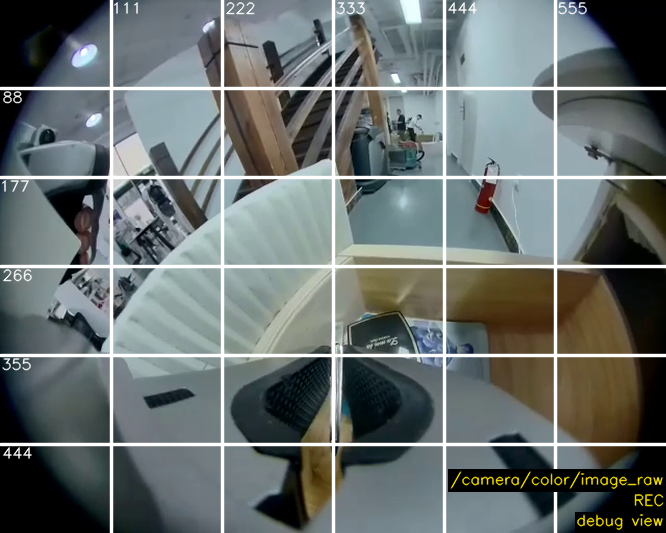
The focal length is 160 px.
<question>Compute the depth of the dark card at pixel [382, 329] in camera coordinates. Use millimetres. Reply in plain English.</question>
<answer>The depth is 157 millimeters.</answer>
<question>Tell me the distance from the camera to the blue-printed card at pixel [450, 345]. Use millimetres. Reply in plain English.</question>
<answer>The depth is 138 millimeters.</answer>
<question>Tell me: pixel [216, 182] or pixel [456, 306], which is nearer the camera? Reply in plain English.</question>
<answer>Pixel [456, 306], I think.</answer>
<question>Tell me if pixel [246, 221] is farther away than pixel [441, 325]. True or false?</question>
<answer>False.</answer>
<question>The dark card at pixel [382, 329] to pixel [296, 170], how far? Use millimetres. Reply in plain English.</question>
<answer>They're about 703 millimeters apart.</answer>
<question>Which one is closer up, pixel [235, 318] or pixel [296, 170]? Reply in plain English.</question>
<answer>The closer one is pixel [235, 318].</answer>
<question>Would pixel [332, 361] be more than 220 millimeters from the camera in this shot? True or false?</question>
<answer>False.</answer>
